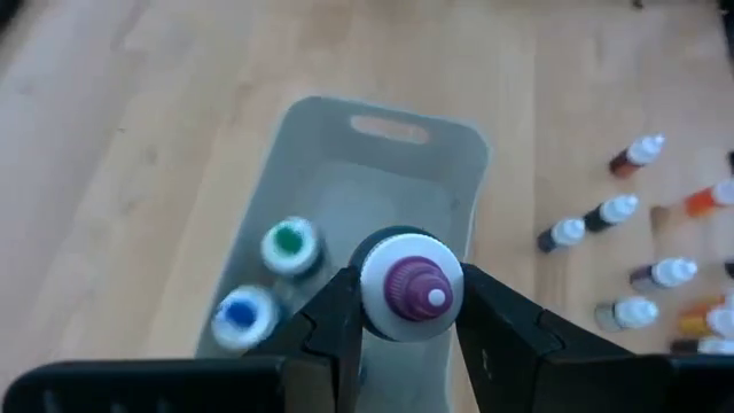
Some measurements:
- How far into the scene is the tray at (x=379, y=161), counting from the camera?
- about 12.0 inches
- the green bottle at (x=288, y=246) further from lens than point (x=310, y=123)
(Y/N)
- N
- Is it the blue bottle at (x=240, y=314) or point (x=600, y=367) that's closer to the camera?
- point (x=600, y=367)
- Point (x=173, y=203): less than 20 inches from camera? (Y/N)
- Y
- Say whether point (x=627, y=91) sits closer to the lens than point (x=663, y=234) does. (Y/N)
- N
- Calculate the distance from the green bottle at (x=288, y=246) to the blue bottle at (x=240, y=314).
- about 1.6 inches
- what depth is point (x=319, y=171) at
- about 12.3 inches
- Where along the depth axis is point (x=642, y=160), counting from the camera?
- about 11.2 inches
